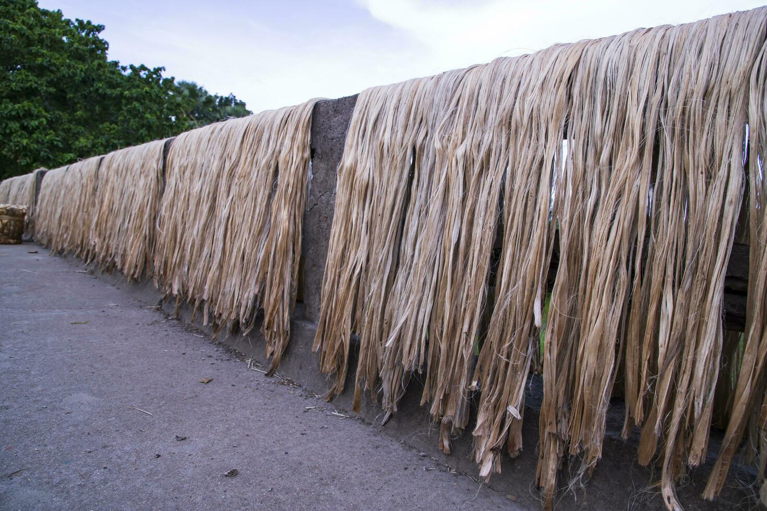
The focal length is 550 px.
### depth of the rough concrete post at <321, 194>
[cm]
200.4 cm or so.

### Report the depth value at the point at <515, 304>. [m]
1.338 m, roughly.

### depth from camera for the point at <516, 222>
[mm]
Roughly 1356 mm from the viewpoint.

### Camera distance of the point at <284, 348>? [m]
I'd say 2.033 m.

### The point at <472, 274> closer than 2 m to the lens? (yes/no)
Yes.

